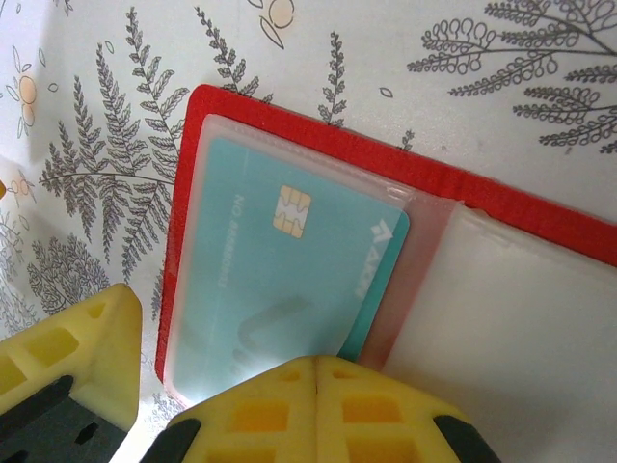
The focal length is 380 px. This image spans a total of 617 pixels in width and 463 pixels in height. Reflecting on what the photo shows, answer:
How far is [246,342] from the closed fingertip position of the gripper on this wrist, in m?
0.023

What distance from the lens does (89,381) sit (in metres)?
0.090

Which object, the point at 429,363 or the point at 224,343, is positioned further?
the point at 224,343

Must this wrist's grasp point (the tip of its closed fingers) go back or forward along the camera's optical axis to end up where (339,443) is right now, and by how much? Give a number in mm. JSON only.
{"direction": "back", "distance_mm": 37}

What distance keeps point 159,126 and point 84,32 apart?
4.8 cm

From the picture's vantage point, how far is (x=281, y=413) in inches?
2.84

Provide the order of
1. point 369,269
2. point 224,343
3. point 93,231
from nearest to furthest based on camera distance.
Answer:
1. point 369,269
2. point 224,343
3. point 93,231

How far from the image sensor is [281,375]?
80mm

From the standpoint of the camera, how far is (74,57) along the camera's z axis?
0.437 ft

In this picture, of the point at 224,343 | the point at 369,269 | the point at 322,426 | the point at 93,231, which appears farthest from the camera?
the point at 93,231

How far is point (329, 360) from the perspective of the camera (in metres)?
0.086

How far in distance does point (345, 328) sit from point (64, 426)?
0.070 meters

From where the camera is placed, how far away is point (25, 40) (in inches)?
5.77

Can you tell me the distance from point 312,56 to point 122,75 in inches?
2.82

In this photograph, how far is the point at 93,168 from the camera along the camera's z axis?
13.9 centimetres

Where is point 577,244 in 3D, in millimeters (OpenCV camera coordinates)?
(47, 2, 66)

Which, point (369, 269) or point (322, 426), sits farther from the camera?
point (369, 269)

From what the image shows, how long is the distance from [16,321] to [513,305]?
0.240 m

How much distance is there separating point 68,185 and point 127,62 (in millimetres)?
61

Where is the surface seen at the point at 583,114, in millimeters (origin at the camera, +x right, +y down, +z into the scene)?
(47, -20, 64)

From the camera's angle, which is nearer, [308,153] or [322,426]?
[322,426]

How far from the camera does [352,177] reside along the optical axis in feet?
0.262

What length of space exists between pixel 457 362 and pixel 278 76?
0.077 metres

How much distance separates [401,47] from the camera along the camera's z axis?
77mm

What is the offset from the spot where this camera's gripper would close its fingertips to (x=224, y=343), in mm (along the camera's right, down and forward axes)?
(-27, -3, 17)

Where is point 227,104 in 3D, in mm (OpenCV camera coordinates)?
(-22, -32, 96)

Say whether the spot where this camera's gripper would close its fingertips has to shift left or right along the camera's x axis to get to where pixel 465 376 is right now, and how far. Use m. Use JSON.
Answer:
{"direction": "right", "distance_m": 0.030}
